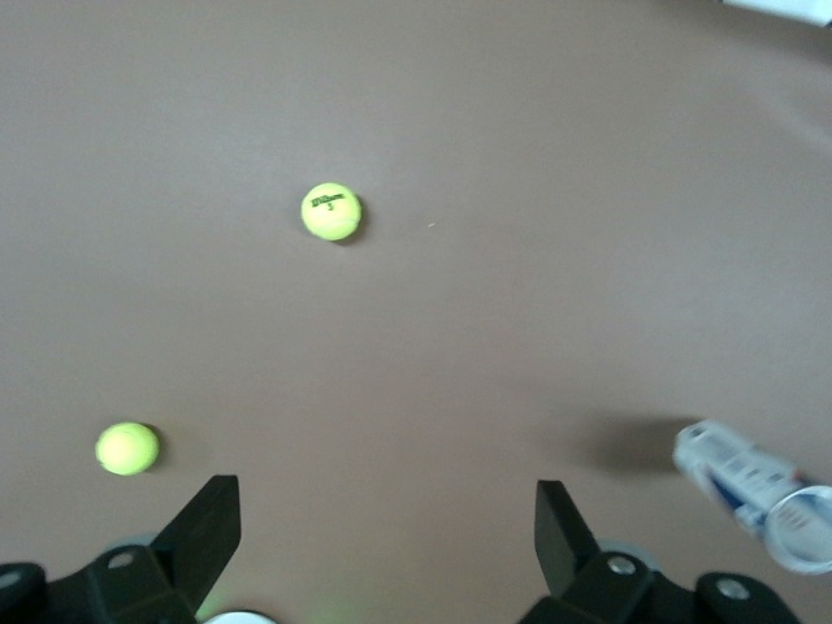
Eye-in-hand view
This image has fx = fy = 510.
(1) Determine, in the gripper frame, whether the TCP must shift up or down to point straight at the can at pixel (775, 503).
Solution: down
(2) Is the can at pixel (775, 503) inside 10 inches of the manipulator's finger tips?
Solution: no
